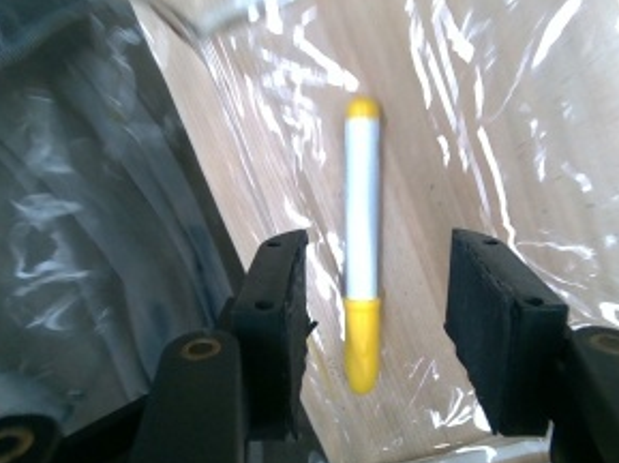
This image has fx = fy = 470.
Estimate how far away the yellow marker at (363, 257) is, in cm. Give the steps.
Physical size: about 13.8 cm
Opposite edges: (363, 99), (363, 393)
Size in pixels = 393 - 99 = 294 px
Depth = focal length * physical size / size in pixels = 470 * 13.8 / 294 = 22.1 cm
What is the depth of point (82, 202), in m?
0.260
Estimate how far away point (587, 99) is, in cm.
20.1
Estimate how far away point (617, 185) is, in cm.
20.4
